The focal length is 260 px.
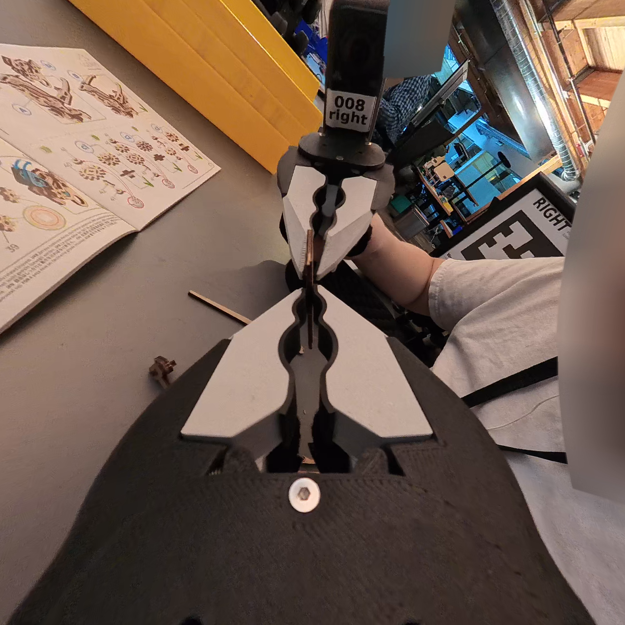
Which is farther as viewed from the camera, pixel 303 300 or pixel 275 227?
pixel 275 227

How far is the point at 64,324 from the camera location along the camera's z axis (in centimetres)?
12.9

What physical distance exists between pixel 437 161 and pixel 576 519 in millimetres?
5637

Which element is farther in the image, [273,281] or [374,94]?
[273,281]

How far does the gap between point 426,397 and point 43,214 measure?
19.3cm

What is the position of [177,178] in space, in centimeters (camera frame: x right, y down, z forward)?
(-12.1, -12.0, 23.5)

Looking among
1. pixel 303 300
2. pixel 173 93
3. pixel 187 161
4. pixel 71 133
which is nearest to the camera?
pixel 303 300

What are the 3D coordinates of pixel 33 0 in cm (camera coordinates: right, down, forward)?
(-24.1, -26.8, 22.6)

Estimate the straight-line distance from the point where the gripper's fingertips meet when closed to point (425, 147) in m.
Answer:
2.146

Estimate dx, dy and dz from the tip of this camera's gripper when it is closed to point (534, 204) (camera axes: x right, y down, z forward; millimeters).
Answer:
(505, -231, 442)

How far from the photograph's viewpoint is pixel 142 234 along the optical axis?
185 millimetres

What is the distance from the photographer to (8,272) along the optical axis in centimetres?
11.5

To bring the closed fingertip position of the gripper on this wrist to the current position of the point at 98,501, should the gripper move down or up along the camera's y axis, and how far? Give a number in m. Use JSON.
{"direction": "down", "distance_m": 0.053}

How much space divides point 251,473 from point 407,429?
3.8cm

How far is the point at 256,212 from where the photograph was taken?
300 millimetres

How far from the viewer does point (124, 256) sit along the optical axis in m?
0.167

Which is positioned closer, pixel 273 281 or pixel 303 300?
pixel 303 300

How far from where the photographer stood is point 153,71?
29.7cm

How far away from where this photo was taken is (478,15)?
4.142m

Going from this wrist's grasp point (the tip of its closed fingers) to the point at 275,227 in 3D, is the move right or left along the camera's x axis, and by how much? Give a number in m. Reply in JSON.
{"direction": "left", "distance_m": 0.043}

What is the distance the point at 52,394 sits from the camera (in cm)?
11.4

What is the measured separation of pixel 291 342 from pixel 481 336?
329 mm

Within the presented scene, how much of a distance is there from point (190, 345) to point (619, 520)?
1.038 feet

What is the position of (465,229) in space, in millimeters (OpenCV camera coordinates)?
(409, -222, 702)

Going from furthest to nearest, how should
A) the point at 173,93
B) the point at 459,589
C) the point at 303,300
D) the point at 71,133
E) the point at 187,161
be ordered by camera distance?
the point at 173,93
the point at 187,161
the point at 71,133
the point at 303,300
the point at 459,589

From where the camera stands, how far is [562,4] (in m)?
3.607

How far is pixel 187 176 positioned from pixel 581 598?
441 mm
